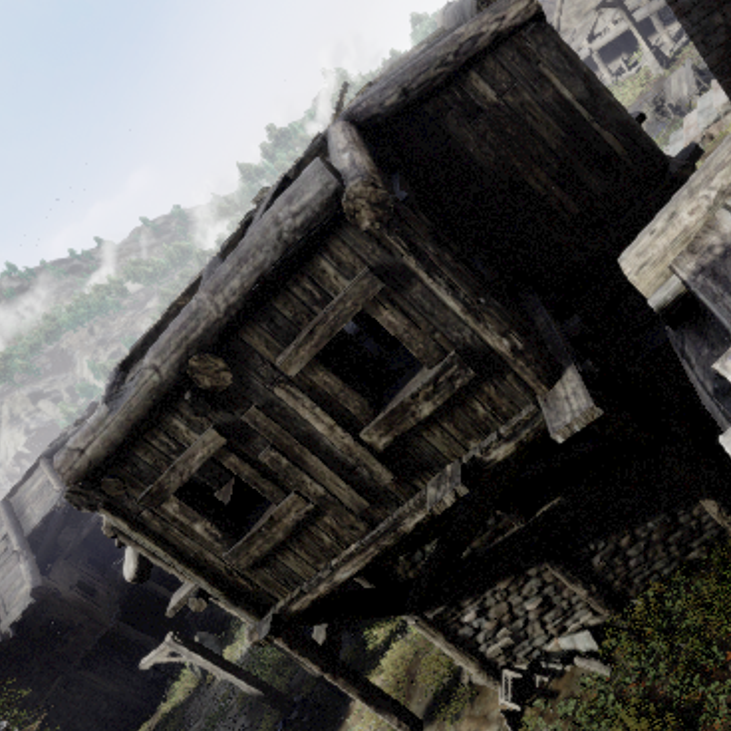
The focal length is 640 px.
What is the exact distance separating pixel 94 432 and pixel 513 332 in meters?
4.45

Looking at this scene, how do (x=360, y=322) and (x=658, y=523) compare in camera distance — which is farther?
(x=360, y=322)

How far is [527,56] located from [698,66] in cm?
2767

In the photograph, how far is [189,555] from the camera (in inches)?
294

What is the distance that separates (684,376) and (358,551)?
16.8ft

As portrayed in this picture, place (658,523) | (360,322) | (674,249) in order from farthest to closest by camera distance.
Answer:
(360,322) → (658,523) → (674,249)

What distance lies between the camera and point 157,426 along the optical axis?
6.82m

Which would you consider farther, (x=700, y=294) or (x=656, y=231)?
(x=656, y=231)

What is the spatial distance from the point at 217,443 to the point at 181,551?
163 cm

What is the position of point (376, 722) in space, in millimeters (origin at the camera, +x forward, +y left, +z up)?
(12955, -254, -7600)

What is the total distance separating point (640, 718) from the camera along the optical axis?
8138mm

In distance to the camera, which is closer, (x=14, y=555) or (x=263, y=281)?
(x=263, y=281)

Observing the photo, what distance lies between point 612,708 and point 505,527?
300cm

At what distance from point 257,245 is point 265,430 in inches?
75.2

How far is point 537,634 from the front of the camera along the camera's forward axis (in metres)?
10.4

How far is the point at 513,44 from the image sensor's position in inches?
283

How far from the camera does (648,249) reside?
364 centimetres

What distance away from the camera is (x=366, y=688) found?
1153 centimetres

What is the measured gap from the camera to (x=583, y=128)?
24.3 ft

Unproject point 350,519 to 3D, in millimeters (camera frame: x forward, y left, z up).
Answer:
(7015, 146, -1740)

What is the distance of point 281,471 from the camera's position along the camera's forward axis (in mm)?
6854

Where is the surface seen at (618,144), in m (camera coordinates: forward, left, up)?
(7.46, -2.99, 2.57)

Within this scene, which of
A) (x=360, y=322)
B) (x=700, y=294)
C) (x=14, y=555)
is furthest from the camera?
(x=14, y=555)
